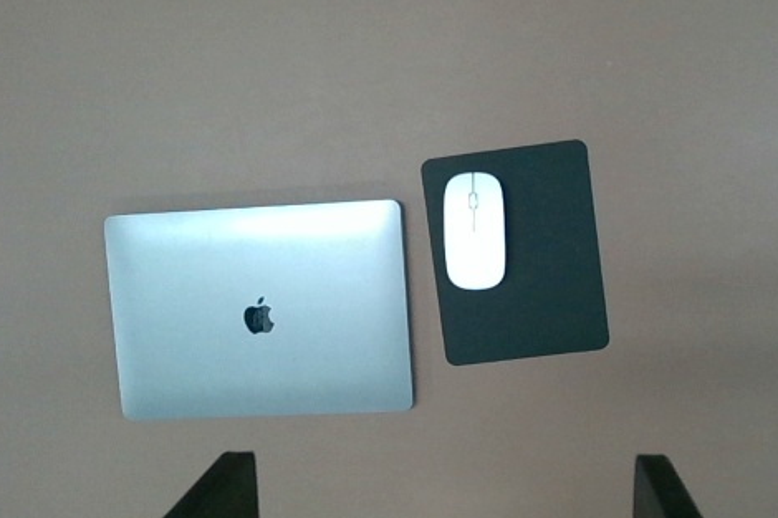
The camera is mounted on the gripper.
**how far apart the laptop seen at (x=254, y=311) and the mouse seen at (x=474, y=204)
(1) 248 mm
(2) 121 mm**
1

**Judging by the image, how wide do you think the mouse seen at (x=474, y=204) is?
(1) 87 mm
(2) 39 mm
(3) 58 mm**
3

**Camera-to-mouse seen at (x=474, y=204) range?
(1) 152 mm
(2) 628 mm
(3) 309 mm
(4) 1279 mm**
2

**I'm curious how wide the laptop seen at (x=254, y=311) is.
(1) 390 mm
(2) 112 mm
(3) 209 mm
(4) 726 mm**
3

**The mouse seen at (x=474, y=204) is bigger or the laptop seen at (x=254, y=311) is bigger?
(1) the mouse
(2) the laptop**
2

